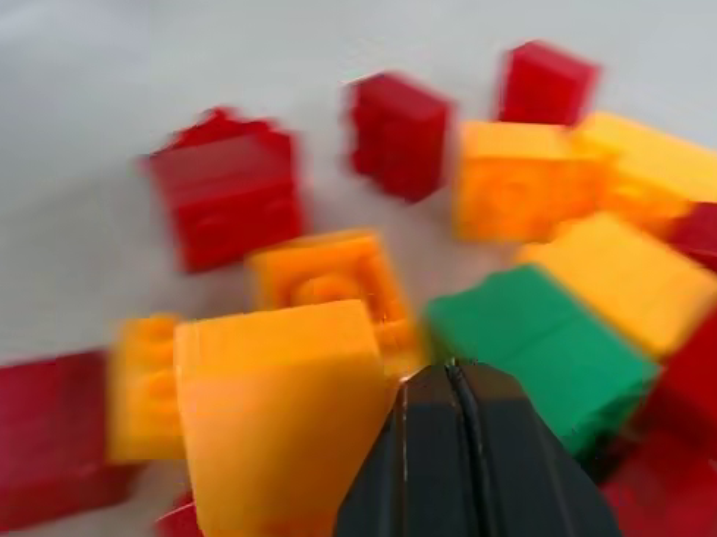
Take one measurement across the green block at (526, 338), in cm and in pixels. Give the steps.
Actual span ≈ 4.4 cm
Endpoints: (462, 292), (629, 414)
Span in the image = √((629 − 462)² + (414 − 292)²) = 207 px
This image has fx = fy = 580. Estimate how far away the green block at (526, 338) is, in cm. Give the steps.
Distance = focal length × actual span / span in the image = 580 × 4.4 / 207 = 12.3 cm
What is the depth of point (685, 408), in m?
0.113
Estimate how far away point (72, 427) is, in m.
0.114
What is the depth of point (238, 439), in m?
0.092
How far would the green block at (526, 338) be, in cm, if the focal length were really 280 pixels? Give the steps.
Distance = focal length × actual span / span in the image = 280 × 4.4 / 207 = 6.0 cm
